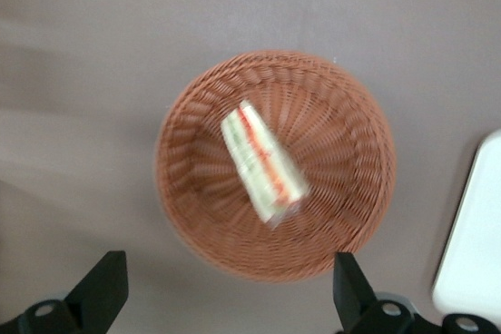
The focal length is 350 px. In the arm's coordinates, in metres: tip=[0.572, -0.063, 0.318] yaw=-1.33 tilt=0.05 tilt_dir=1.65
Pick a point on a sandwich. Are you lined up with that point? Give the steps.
Sandwich: at (260, 162)
Spot straight below the gripper: (257, 159)
Gap right in the image ≈ 0.004 m
Gap up in the image ≈ -0.003 m
Image right, in the arm's axes = (cos(yaw), sin(yaw)) = (cos(-1.33), sin(-1.33)) = (0.238, -0.971)
Image up, in the arm's axes = (-sin(yaw), cos(yaw)) = (0.971, 0.238)
Move = gap right × image right + gap up × image up = 0.004 × (0.238, -0.971) + (-0.003) × (0.971, 0.238) = (-0.002, -0.005) m
Goal = tip + move = (0.572, -0.063) + (-0.002, -0.005) = (0.570, -0.068) m
Length of the move = √((-0.002)² + (-0.005)²) = 0.005 m
Lined up (within 0.02 m)? 0.005 < 0.02, so yes
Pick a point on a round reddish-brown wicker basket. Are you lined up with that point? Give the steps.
Round reddish-brown wicker basket: at (366, 193)
Spot straight below the gripper: (257, 159)
Gap right in the image ≈ 0.134 m
Gap up in the image ≈ -0.057 m
Image right, in the arm's axes = (cos(yaw), sin(yaw)) = (cos(-1.33), sin(-1.33)) = (0.238, -0.971)
Image up, in the arm's axes = (-sin(yaw), cos(yaw)) = (0.971, 0.238)
Move = gap right × image right + gap up × image up = 0.134 × (0.238, -0.971) + (-0.057) × (0.971, 0.238) = (-0.023, -0.144) m
Goal = tip + move = (0.572, -0.063) + (-0.023, -0.144) = (0.549, -0.207) m
Length of the move = √((-0.023)² + (-0.144)²) = 0.146 m
Lined up (within 0.02 m)? 0.146 ≥ 0.02, so no
